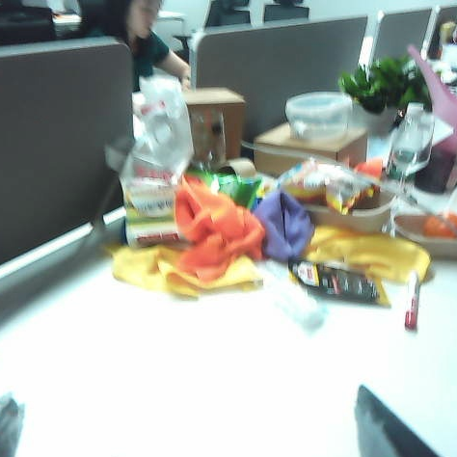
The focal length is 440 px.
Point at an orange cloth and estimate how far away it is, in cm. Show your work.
Pixel: (224, 231)
Opposite edges: (179, 230), (262, 226)
Size in pixels = √((262 − 179)² + (230 − 226)²) = 83 px
Physical size ≈ 15.0 cm
Distance = focal length × physical size / size in pixels = 440 × 15.0 / 83 = 79.5 cm
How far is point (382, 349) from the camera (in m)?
0.614
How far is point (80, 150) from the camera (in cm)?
75.0
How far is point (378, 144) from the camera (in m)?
1.222
